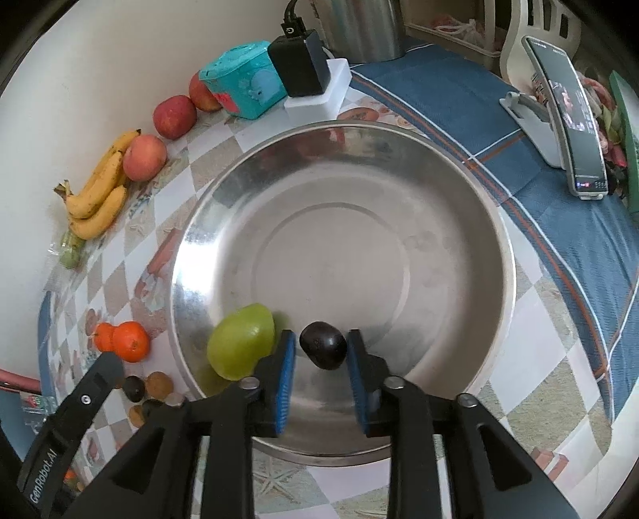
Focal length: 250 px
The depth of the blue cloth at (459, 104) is eighteen centimetres.
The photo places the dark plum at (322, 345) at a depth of eleven centimetres.
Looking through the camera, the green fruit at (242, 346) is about fourteen centimetres away.
